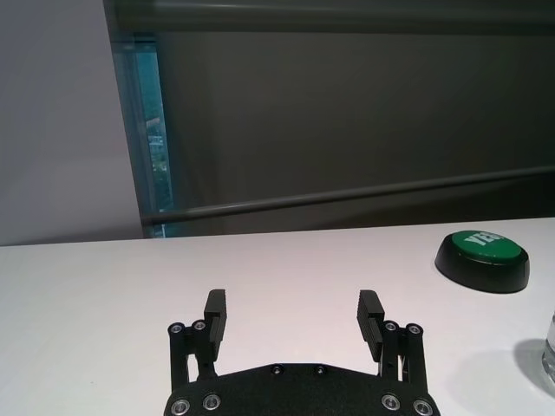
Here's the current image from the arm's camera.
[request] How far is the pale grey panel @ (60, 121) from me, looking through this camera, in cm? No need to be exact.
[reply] 43 centimeters
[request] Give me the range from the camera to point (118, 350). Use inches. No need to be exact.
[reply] 11 inches
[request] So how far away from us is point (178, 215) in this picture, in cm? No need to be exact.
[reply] 70 centimeters
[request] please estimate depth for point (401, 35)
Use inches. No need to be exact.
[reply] 35 inches
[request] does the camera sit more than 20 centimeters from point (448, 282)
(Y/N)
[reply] Y
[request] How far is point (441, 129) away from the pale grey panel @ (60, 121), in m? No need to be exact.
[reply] 0.96 meters
